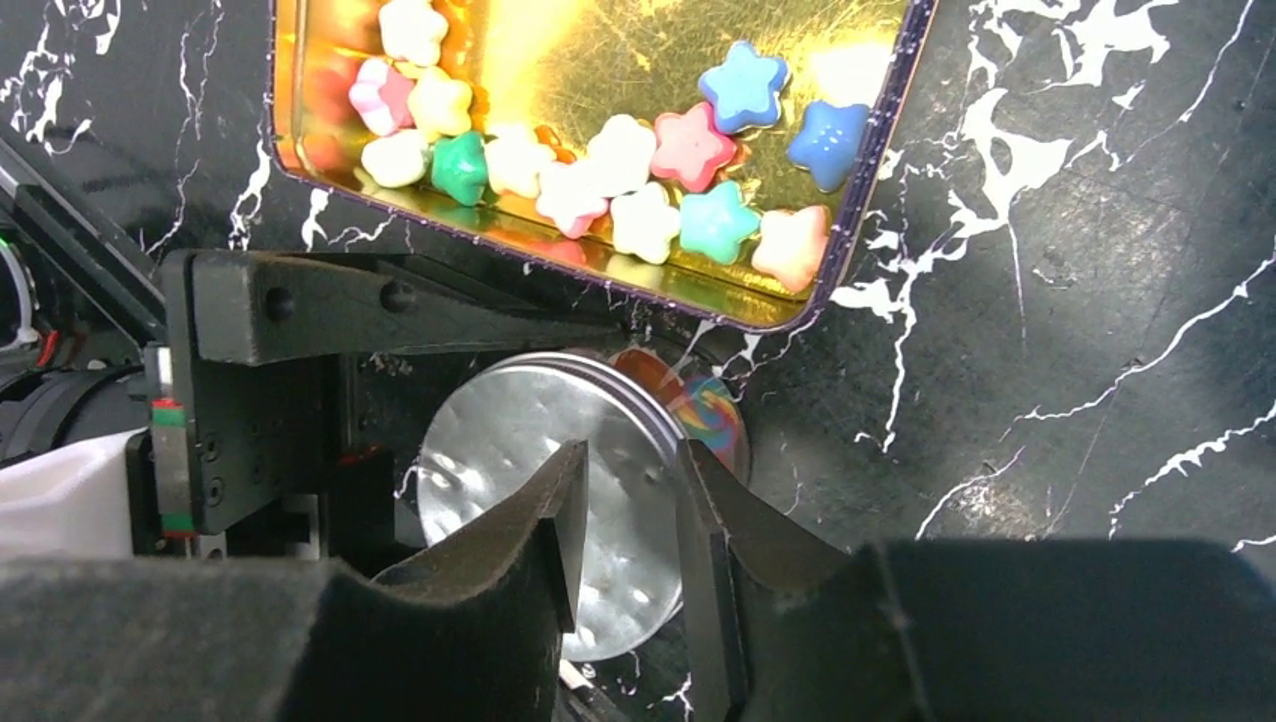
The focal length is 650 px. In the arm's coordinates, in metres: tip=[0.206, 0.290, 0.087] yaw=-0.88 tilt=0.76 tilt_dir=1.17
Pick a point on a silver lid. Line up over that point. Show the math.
Silver lid: pixel (546, 399)
Going straight down, the gripper lands at: (689, 406)
Offset right in the image ≈ -0.026 m
Offset up in the image ≈ 0.007 m
Image right, in the arm's axes = (cos(yaw), sin(yaw)) = (cos(-0.88), sin(-0.88)) = (0.637, -0.771)
Image up, in the arm's axes = (-sin(yaw), cos(yaw)) = (0.771, 0.637)
Move = offset right · image right + offset up · image up = -0.026 · (0.637, -0.771) + 0.007 · (0.771, 0.637) = (-0.011, 0.025) m
New position = tip + move = (0.206, 0.290) + (-0.011, 0.025) = (0.195, 0.315) m
Length of the move = √((-0.011)² + 0.025²) = 0.027 m
Already lined up (within 0.02 m)? 0.027 ≥ 0.02, so no
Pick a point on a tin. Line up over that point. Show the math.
Tin: pixel (565, 63)
Going straight down, the gripper lands at: (689, 406)
Offset right in the image ≈ -0.051 m
Offset up in the image ≈ 0.101 m
Image right, in the arm's axes = (cos(yaw), sin(yaw)) = (cos(-0.88), sin(-0.88)) = (0.637, -0.771)
Image up, in the arm's axes = (-sin(yaw), cos(yaw)) = (0.771, 0.637)
Move = offset right · image right + offset up · image up = -0.051 · (0.637, -0.771) + 0.101 · (0.771, 0.637) = (0.045, 0.104) m
New position = tip + move = (0.206, 0.290) + (0.045, 0.104) = (0.251, 0.394) m
Length of the move = √(0.045² + 0.104²) = 0.113 m
Already lined up (within 0.02 m)? 0.113 ≥ 0.02, so no
